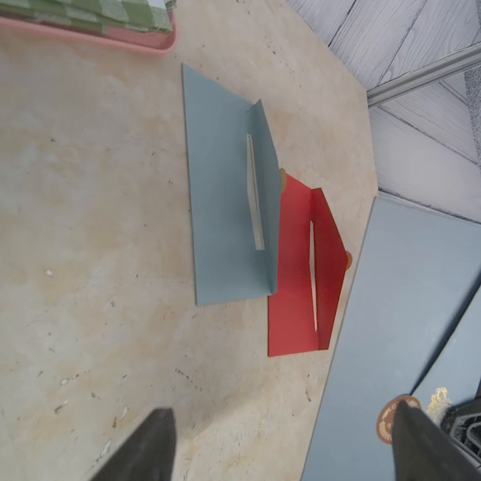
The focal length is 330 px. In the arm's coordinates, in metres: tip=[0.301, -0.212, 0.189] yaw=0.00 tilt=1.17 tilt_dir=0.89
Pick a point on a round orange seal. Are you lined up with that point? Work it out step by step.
Round orange seal: at (380, 427)
Going straight down, the gripper lands at: (21, 384)
Error right in the picture ≈ 0.112 m
Error up in the picture ≈ -0.020 m
Picture right, in the arm's axes = (cos(yaw), sin(yaw)) = (cos(0.00), sin(0.00)) = (1.000, 0.000)
Picture up, in the arm's axes = (-sin(yaw), cos(yaw)) = (0.000, 1.000)
Move = error right × picture right + error up × picture up = 0.112 × (1.000, 0.000) + (-0.020) × (0.000, 1.000) = (0.112, -0.020) m
Goal = tip + move = (0.301, -0.212) + (0.112, -0.020) = (0.413, -0.232) m
Distance to move = √(0.112² + (-0.020)²) = 0.114 m
Lined up (within 0.02 m)? 0.114 ≥ 0.02, so no
